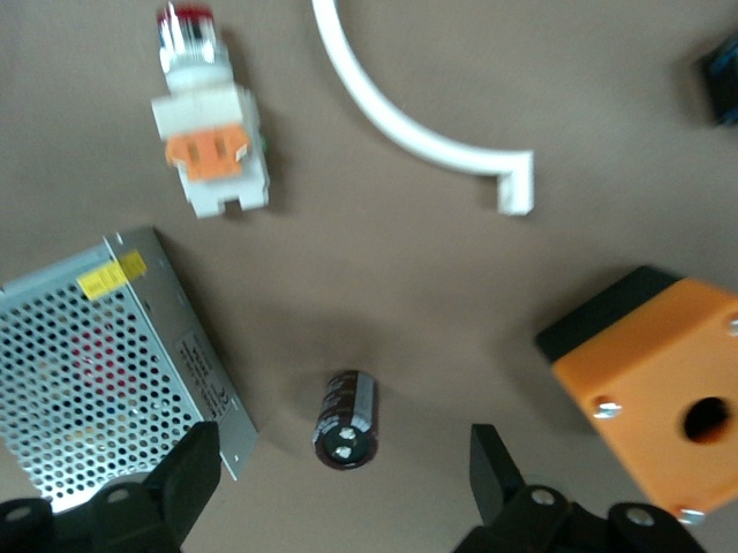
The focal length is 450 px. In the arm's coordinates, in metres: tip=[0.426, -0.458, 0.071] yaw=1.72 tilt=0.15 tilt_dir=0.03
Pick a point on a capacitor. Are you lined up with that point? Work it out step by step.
Capacitor: at (347, 417)
Spot straight below the gripper: (352, 391)
Gap right in the image ≈ -0.001 m
Gap up in the image ≈ -0.006 m
Image right, in the arm's axes = (cos(yaw), sin(yaw)) = (cos(1.72), sin(1.72)) = (-0.149, 0.989)
Image up, in the arm's axes = (-sin(yaw), cos(yaw)) = (-0.989, -0.149)
Move = gap right * image right + gap up * image up = -0.001 * (-0.149, 0.989) + (-0.006) * (-0.989, -0.149) = (0.006, 0.000) m
New position = tip + move = (0.426, -0.458) + (0.006, 0.000) = (0.432, -0.458) m
Length of the move = sqrt(0.006^2 + 0.000^2) = 0.006 m
Lined up (within 0.02 m)? 0.006 < 0.02, so yes
